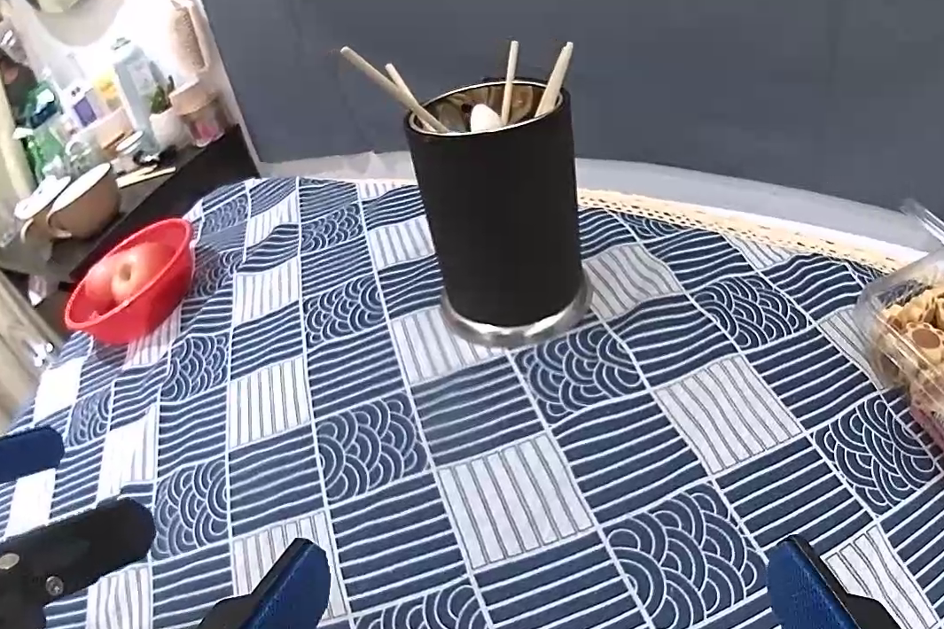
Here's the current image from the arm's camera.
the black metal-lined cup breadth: 9.8 cm.
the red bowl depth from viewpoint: 43.5 cm.
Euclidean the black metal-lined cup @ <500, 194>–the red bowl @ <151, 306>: 38.4 cm.
